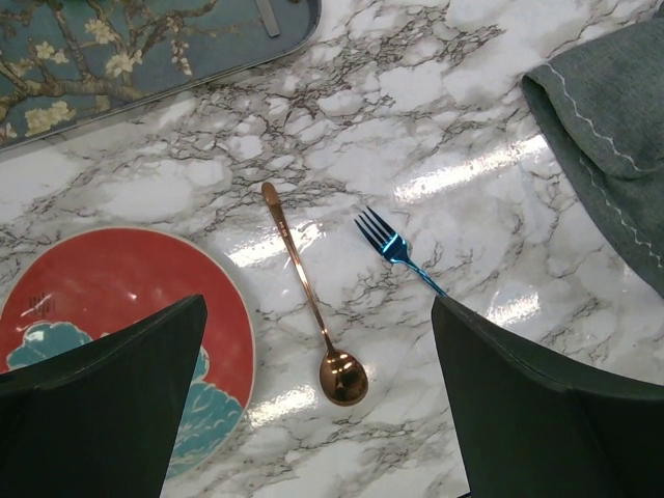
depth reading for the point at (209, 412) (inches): 13.3
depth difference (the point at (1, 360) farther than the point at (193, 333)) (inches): 7.6
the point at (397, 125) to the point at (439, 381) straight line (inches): 9.2
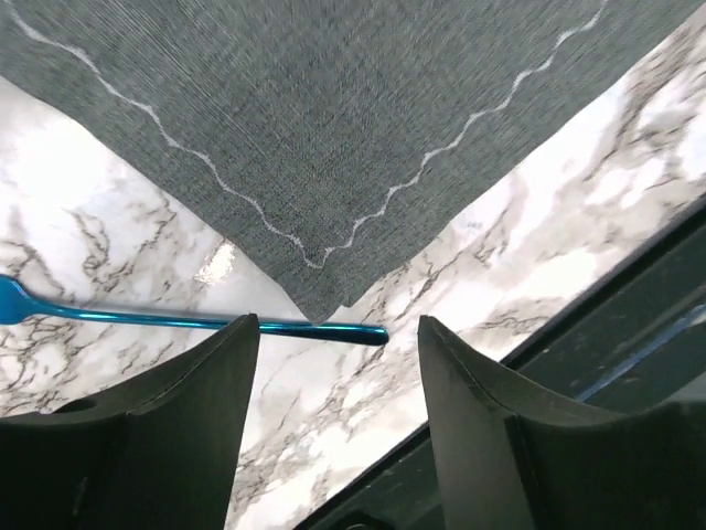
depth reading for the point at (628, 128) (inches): 7.6
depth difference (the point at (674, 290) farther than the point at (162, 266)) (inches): 3.0
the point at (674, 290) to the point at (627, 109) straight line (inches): 5.1
